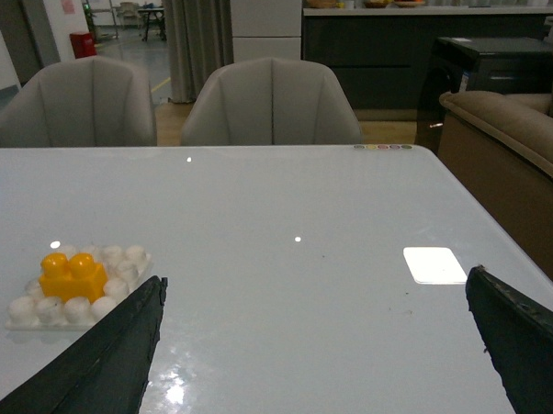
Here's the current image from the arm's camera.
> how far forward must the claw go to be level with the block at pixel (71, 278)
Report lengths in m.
0.237
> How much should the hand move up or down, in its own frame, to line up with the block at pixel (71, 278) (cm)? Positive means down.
21.8
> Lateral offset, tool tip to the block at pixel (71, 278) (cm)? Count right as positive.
-23.7
